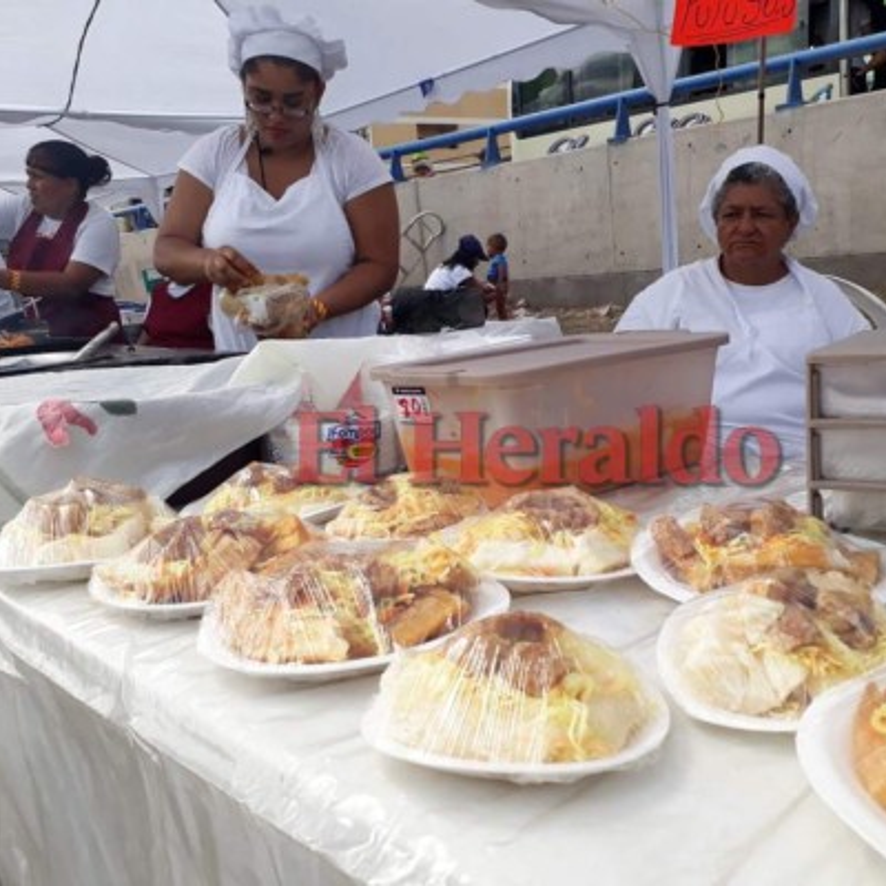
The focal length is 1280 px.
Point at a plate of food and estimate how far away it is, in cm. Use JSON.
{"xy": [342, 610], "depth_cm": 91.3}
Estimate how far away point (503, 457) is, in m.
1.200
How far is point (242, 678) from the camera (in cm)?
91.4
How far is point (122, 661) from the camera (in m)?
0.971
